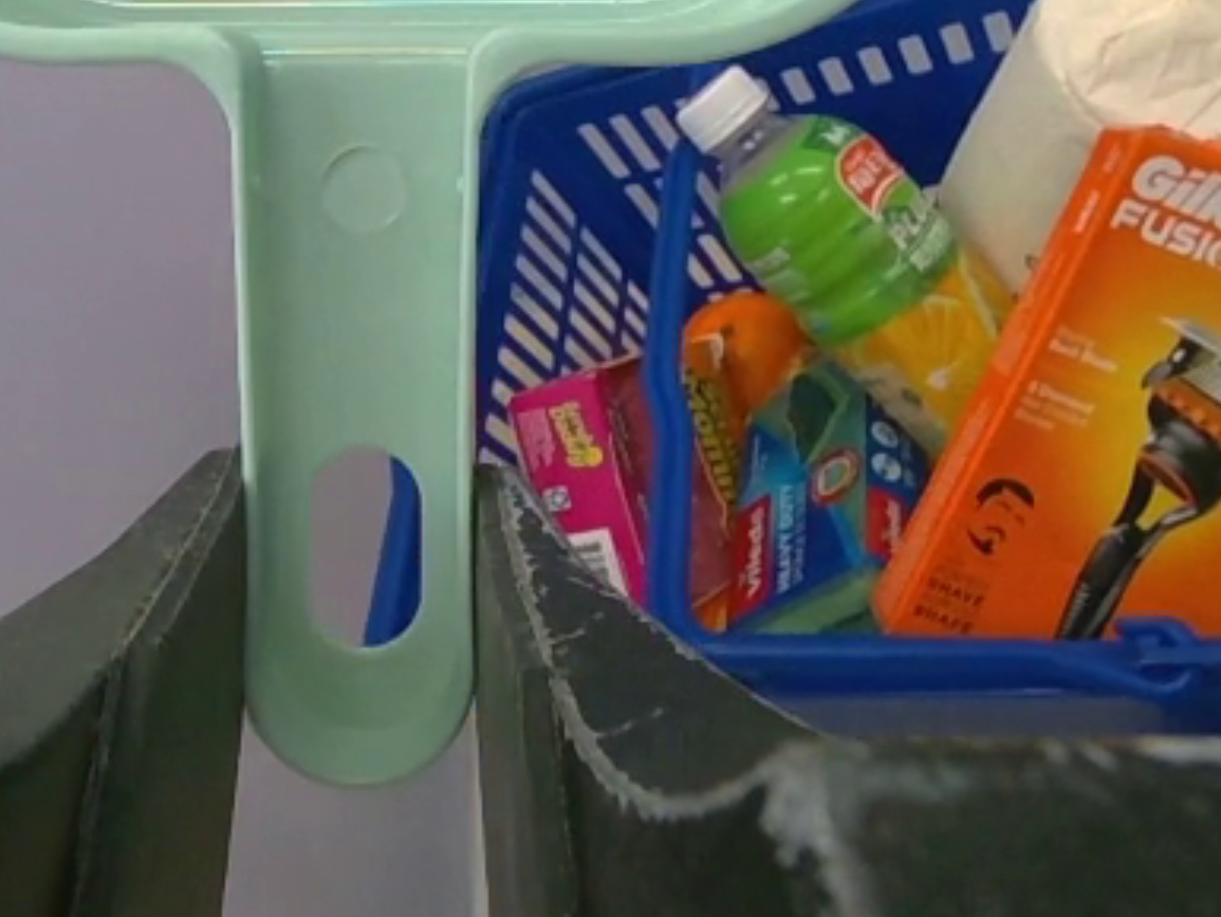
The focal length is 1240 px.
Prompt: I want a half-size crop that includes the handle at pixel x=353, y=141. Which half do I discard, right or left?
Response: right

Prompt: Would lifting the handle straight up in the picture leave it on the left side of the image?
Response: yes

